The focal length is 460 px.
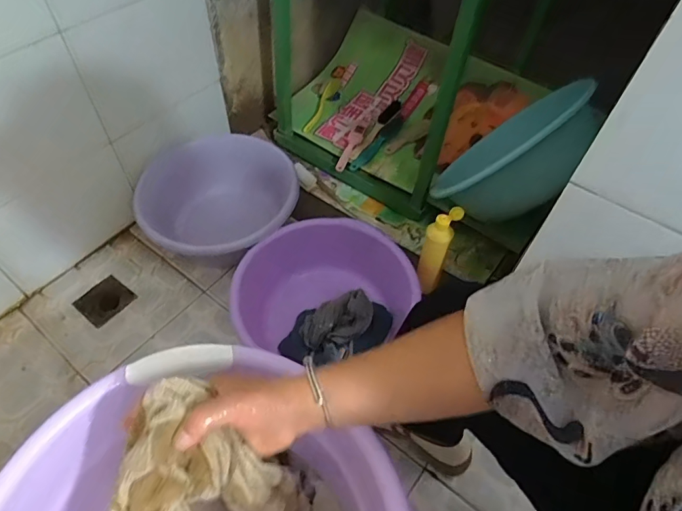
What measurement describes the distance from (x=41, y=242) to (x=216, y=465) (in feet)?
2.91

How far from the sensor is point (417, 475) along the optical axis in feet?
2.67

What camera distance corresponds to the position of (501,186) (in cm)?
95.3

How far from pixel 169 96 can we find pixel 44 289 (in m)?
0.55

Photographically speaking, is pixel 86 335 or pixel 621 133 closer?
pixel 621 133

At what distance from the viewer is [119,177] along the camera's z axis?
1.04 m

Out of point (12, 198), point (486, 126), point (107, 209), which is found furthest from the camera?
point (486, 126)

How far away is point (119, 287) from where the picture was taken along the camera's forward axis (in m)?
1.03

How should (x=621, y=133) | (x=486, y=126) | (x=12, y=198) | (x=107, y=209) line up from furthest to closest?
(x=486, y=126) → (x=107, y=209) → (x=12, y=198) → (x=621, y=133)

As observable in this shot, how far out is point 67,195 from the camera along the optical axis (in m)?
1.00

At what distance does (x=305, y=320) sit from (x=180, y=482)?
602 millimetres

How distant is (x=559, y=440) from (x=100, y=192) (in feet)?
3.38

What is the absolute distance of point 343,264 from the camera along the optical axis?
980 millimetres

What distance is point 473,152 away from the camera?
1.14 metres

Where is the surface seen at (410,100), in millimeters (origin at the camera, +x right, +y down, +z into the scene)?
(200, -450, 1334)

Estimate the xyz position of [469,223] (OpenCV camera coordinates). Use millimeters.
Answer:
(297, -73, 1067)

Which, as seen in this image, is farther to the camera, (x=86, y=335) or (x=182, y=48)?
(x=182, y=48)

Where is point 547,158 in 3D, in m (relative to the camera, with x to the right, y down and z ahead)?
(0.398, -0.188, 0.897)

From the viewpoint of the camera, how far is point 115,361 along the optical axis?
37.04 inches

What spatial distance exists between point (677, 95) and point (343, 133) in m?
0.91

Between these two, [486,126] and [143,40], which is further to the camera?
[486,126]

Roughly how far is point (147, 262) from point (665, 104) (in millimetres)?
1017

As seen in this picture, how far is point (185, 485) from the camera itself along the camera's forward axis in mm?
345
